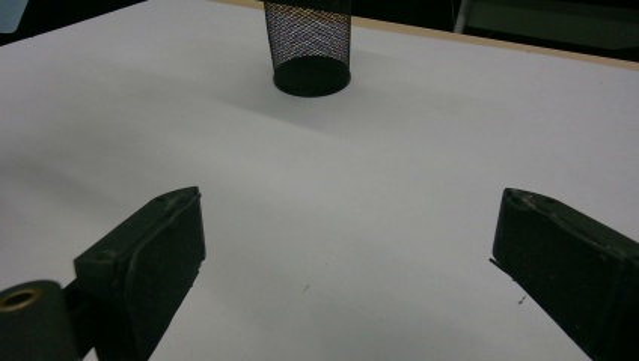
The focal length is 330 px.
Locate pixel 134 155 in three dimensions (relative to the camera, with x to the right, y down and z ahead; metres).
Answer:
(-0.150, -0.020, 0.266)

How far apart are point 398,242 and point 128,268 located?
16.5cm

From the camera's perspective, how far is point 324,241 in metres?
0.202

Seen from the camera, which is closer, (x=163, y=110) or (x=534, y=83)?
(x=163, y=110)

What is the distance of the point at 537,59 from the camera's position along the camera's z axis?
1.231 ft

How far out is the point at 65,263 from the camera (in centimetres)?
19.4

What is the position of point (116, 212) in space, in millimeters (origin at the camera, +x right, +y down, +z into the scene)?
(-138, 23, 222)

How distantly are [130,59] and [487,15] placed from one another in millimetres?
1573

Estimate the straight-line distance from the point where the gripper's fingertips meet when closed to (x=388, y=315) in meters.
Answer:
0.088

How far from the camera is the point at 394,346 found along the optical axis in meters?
0.157

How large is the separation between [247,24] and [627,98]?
0.457m

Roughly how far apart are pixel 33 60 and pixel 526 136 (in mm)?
546

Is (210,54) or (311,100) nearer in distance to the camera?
(311,100)

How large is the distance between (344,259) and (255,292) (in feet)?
0.176

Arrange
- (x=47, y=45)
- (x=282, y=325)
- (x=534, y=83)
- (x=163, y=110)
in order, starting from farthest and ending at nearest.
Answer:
(x=47, y=45), (x=534, y=83), (x=163, y=110), (x=282, y=325)

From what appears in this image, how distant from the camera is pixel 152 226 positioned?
0.068 metres

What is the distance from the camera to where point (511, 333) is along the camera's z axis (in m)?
0.160

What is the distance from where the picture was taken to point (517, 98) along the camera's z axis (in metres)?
0.316

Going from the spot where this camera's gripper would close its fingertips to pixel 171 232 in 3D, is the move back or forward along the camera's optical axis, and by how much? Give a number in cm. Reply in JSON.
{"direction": "back", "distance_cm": 4.1}

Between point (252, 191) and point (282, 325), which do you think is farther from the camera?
point (252, 191)

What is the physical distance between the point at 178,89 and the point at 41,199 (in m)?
0.164

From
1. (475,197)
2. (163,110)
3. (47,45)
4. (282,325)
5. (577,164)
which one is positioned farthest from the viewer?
(47,45)

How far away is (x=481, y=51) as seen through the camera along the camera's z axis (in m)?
0.391

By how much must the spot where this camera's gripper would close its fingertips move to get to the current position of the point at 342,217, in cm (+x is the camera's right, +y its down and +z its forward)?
(0.7, 1.8, 10.3)

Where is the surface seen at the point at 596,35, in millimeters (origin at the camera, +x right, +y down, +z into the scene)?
(1133, -592, 1331)

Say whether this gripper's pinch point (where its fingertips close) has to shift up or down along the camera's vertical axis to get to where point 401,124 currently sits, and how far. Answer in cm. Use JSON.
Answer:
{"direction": "up", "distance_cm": 5.6}

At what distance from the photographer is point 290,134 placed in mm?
282
